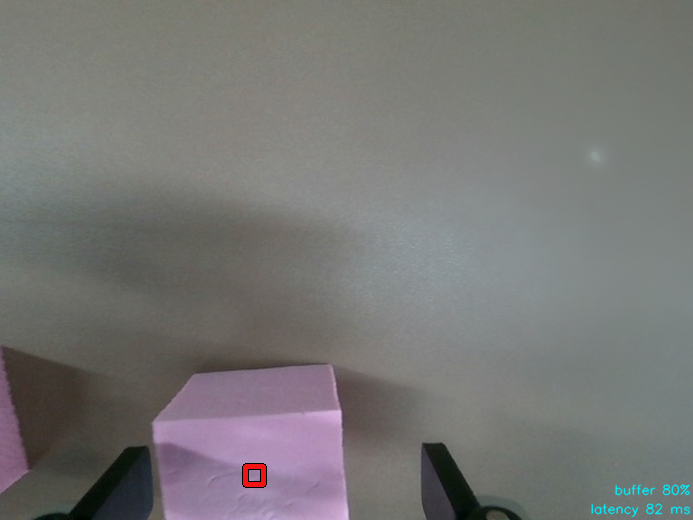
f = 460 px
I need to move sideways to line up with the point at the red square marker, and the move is 1 centimeter to the left.
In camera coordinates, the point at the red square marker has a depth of 15 centimeters.
